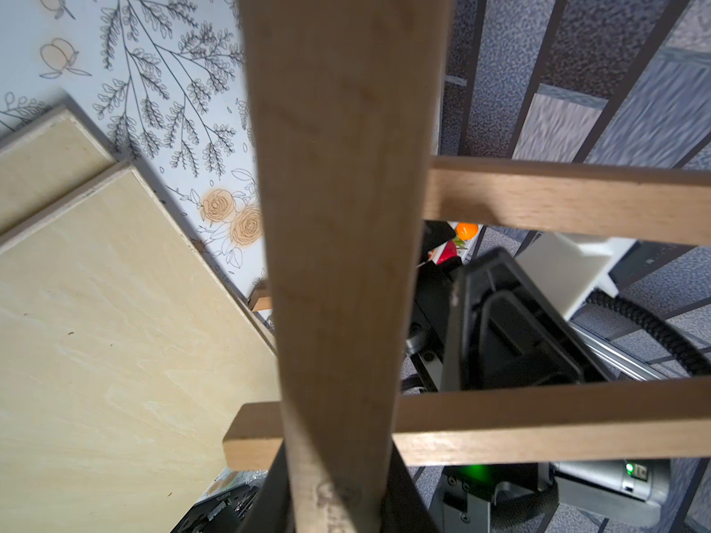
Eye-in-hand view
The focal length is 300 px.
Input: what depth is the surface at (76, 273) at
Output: About 17 centimeters
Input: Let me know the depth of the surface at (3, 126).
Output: About 12 centimeters
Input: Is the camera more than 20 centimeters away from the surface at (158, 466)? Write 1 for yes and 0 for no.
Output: 1
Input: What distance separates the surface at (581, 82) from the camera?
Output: About 37 centimeters
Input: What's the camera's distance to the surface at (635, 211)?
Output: About 9 centimeters
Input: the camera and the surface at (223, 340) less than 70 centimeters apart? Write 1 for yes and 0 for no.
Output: 1
